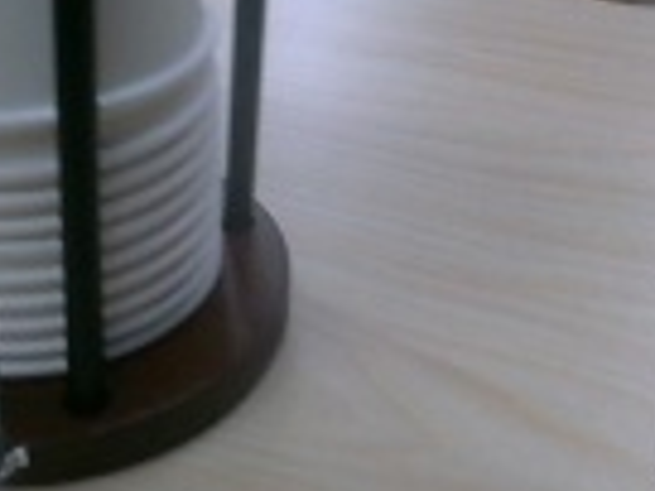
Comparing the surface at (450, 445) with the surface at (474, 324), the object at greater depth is the surface at (474, 324).
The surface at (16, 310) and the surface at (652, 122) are 20.7 cm apart.
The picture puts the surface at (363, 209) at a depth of 26.7 cm.
